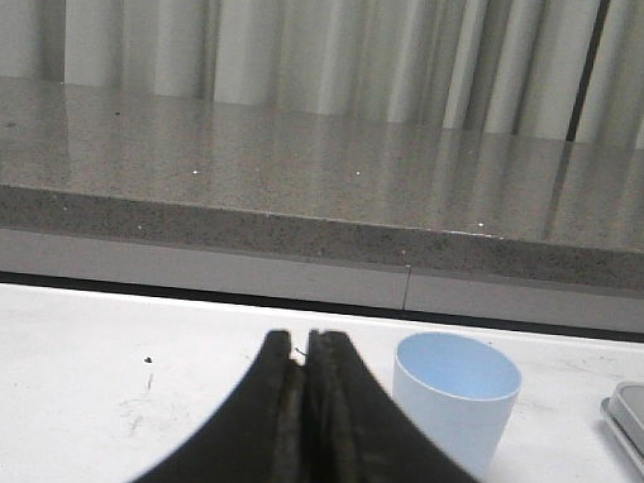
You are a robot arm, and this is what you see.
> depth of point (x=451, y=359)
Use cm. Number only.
41.6
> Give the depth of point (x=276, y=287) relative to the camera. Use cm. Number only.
60.3
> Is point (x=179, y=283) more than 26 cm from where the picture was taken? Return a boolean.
True
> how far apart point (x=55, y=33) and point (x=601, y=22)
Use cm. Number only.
99.1
